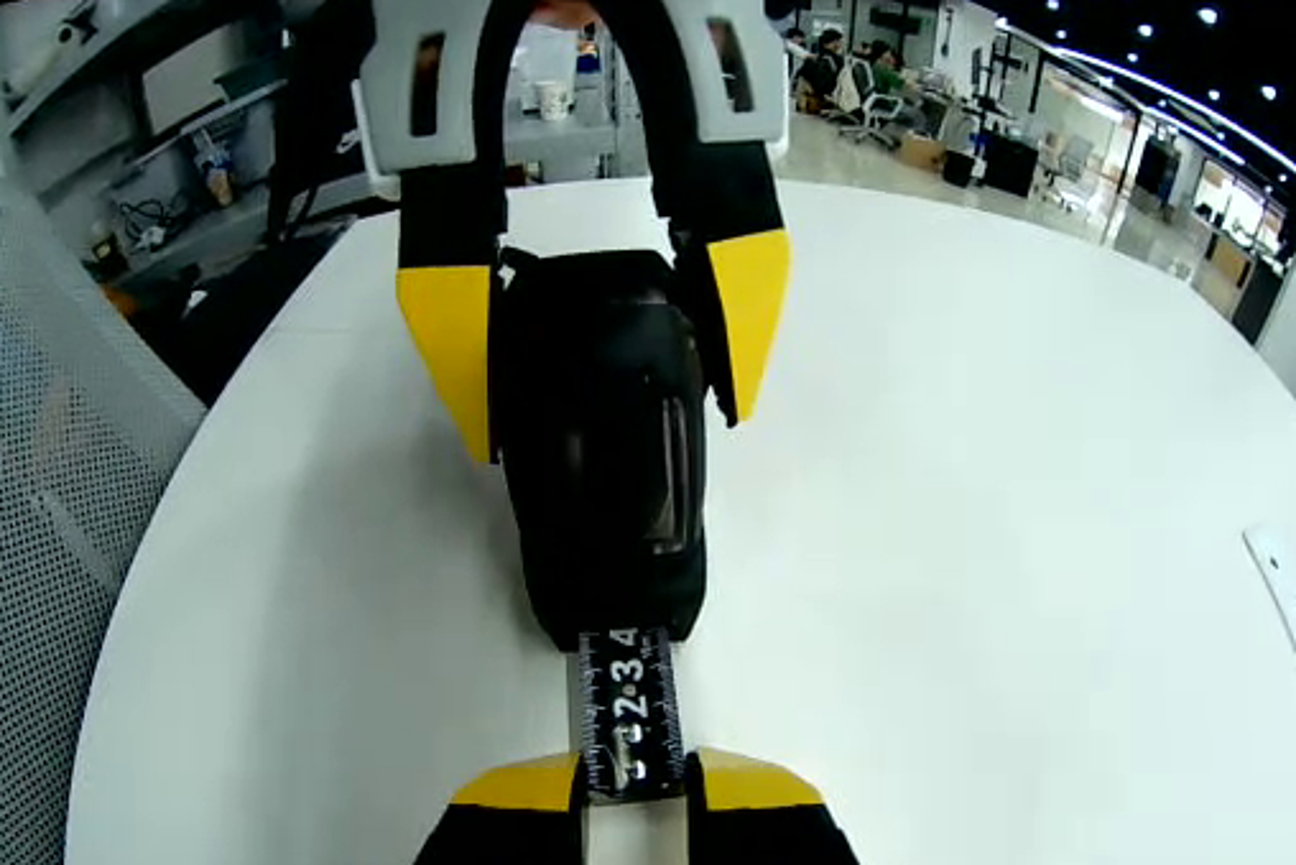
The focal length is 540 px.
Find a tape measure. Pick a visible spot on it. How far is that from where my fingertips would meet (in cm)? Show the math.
Where the fingertips would meet: pixel (634, 750), depth ≈ 12.5 cm
Tape measure: pixel (626, 664), depth ≈ 13.1 cm
Ahead = object depth − fingertip depth = 13.1 − 12.5 = 0.6 cm
Right of the fingertips ≈ -0.2 cm
Down from the fingertips ≈ -2.1 cm
Straight-line distance = √(ahead² + right² + down²) = √(0.6² + (-0.2)² + (-2.1)²) = 2.2 cm
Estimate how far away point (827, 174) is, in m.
2.739
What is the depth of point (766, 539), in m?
0.169
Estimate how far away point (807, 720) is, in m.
0.131
